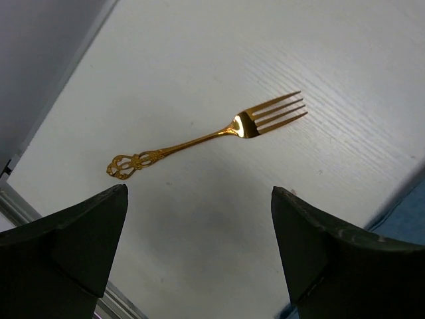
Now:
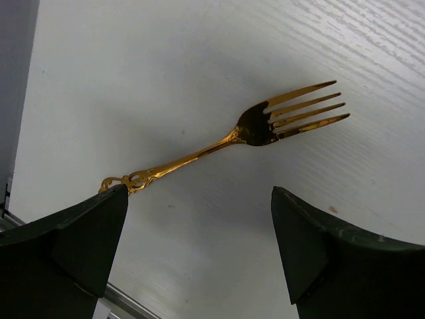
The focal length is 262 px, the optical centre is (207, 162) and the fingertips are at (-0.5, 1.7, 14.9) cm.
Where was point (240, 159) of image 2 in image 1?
[231, 147]
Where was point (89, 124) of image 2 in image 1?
[115, 109]
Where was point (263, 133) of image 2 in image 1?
[250, 129]
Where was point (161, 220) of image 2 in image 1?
[159, 197]
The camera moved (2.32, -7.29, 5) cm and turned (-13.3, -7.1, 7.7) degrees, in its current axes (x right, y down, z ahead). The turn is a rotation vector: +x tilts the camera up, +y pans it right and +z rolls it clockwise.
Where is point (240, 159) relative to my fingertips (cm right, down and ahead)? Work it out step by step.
Match in image 1: (231, 147)
Lens distortion: small
Without the rotation = (231, 147) rotated by (13.3, 7.1, -7.7) degrees = (259, 78)
Disparity in y = 78 - 159 = -81 px
Pixels from centre = 78 - 162 = -84 px
Depth = (focal length × move down - pixels from centre × move ahead) / disparity = (262 × (-7.29) - (-84) × 5) / (-81) = (-1909.98 - (-420)) / (-81) = -1489.98 / (-81) = 18.4 cm
Right of the camera = (x - centre x) × depth / focal length = (240 - 207) × 18.4 / 262 = 2.3 cm
Down from the camera = (y - centre y) × depth / focal length = (159 - 162) × 18.4 / 262 = -0.2 cm
From the fingertips = (right, down, depth) - fingertips = (2.3, -0.2, 18.4) - (-0.5, 1.7, 14.9) = (2.8, -1.9, 3.5) cm
Is that point where the fingertips would close? no
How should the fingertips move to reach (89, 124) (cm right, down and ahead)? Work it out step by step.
Match in image 1: (115, 109)
Lens distortion: small
Without the rotation = (115, 109) rotated by (13.3, 7.1, -7.7) degrees = (134, 56)
Disparity in y = 56 - 124 = -68 px
Pixels from centre = 56 - 162 = -106 px
Depth = (focal length × move down - pixels from centre × move ahead) / disparity = (262 × (-7.29) - (-106) × 5) / (-68) = (-1909.98 - (-530)) / (-68) = -1379.98 / (-68) = 20.3 cm
Right of the camera = (x - centre x) × depth / focal length = (89 - 207) × 20.3 / 262 = -9.1 cm
Down from the camera = (y - centre y) × depth / focal length = (124 - 162) × 20.3 / 262 = -2.9 cm
From the fingertips = (right, down, depth) - fingertips = (-9.1, -2.9, 20.3) - (-0.5, 1.7, 14.9) = (-8.6, -4.6, 5.4) cm
Is that point where the fingertips would close? no
